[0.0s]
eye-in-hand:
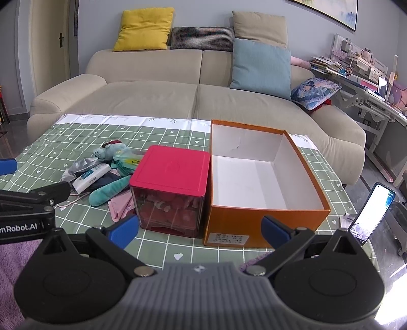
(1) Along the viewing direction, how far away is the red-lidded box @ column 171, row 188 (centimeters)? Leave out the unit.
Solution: 27.1
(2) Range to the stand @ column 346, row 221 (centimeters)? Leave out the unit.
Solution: 36.7
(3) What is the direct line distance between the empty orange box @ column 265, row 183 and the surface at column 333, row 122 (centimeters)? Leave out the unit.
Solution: 77.0
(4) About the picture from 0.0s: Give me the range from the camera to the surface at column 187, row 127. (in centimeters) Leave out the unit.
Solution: 67.2
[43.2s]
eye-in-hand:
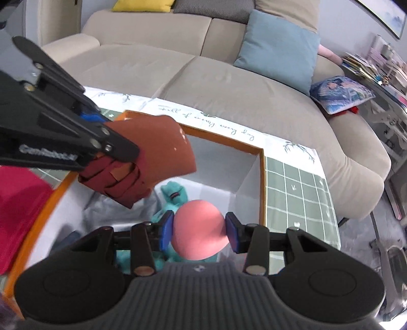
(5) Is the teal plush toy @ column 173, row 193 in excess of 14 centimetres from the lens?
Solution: yes
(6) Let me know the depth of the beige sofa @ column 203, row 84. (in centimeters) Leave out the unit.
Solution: 61.8
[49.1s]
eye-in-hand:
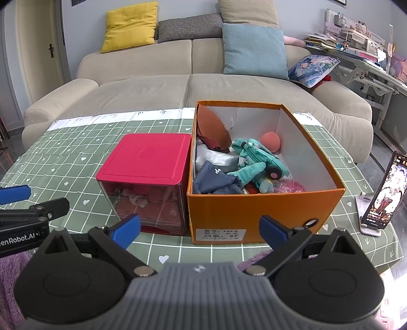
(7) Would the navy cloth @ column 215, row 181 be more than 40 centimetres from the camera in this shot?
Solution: no
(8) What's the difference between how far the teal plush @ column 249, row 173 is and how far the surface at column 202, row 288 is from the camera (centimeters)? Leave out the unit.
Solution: 26.5
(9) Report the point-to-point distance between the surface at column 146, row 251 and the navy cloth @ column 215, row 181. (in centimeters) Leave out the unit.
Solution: 14.7
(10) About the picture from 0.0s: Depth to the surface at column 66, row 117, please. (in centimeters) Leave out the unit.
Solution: 70.9
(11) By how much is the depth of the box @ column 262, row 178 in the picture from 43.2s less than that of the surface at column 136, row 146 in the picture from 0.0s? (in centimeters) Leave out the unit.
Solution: 32.7
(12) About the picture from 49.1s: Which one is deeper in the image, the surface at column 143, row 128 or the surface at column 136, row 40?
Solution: surface at column 136, row 40
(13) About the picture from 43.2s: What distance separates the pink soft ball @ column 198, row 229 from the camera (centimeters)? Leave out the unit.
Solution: 12.1
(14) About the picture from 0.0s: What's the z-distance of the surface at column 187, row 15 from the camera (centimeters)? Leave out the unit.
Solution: 111.7
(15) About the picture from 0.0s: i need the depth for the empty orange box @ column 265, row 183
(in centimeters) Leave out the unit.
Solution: 46.8
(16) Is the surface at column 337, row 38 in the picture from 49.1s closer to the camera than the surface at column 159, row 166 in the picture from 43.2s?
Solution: no
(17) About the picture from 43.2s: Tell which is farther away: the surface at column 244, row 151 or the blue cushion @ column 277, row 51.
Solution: blue cushion @ column 277, row 51
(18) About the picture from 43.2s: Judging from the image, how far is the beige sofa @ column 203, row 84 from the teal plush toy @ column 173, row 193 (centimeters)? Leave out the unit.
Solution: 48.9
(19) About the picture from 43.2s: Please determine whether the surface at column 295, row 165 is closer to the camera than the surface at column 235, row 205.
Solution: no
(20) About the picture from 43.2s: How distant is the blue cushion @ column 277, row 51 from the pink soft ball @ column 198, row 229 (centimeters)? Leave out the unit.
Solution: 100.2
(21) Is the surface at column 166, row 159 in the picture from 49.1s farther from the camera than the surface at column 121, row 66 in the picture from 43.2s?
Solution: no
